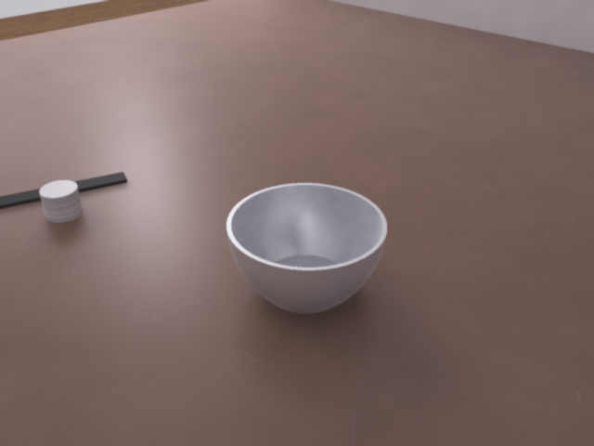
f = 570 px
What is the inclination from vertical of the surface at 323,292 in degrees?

16

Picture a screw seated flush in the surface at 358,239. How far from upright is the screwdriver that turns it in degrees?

66

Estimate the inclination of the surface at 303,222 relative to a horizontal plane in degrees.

66

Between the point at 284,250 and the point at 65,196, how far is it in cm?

17.4

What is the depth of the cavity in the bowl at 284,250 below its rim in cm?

4.6

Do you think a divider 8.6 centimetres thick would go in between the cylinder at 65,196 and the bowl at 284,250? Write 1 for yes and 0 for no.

1

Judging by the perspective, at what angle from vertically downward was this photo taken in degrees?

57

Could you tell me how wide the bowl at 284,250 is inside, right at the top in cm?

9.3

